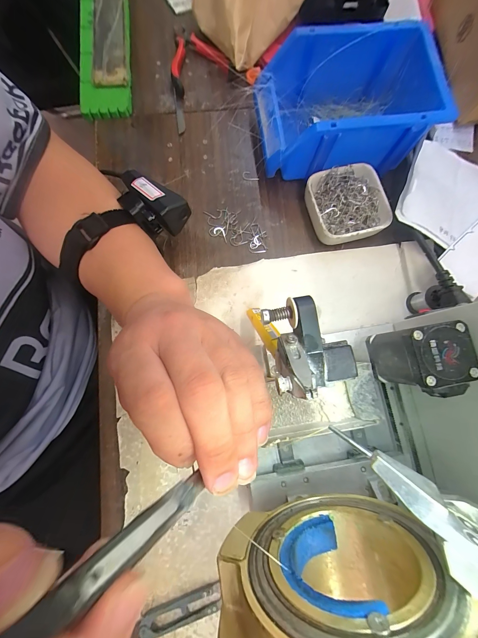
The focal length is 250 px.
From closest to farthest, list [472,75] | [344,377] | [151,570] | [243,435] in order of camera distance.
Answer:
1. [243,435]
2. [344,377]
3. [151,570]
4. [472,75]

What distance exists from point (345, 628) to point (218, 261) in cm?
27.6

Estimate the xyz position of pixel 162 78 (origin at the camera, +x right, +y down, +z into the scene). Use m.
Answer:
(-0.103, -0.323, 0.340)

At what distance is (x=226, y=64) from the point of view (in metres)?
0.319

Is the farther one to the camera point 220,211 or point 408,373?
point 220,211

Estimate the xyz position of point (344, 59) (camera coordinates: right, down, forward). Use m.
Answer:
(0.119, -0.292, 0.285)

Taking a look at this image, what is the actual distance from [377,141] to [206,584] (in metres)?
0.469

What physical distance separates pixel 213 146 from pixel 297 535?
1.276 feet

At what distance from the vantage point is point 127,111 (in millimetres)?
320

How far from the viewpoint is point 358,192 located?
0.931ft

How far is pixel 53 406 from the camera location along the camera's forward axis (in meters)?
0.302

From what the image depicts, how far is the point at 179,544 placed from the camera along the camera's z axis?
243 mm

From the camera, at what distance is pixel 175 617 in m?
0.231

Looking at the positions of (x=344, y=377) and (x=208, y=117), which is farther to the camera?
(x=208, y=117)

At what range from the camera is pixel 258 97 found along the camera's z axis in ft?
0.946

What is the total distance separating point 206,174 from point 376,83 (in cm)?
23.8

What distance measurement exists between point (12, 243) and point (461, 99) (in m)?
0.528

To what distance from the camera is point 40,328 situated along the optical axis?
0.883 ft

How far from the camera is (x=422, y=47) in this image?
0.864 ft

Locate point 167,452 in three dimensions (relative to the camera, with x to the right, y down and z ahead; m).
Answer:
(-0.030, 0.056, 0.105)

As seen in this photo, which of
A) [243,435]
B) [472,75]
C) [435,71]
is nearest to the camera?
[243,435]

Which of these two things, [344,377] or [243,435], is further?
[344,377]

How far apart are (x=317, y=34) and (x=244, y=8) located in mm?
142
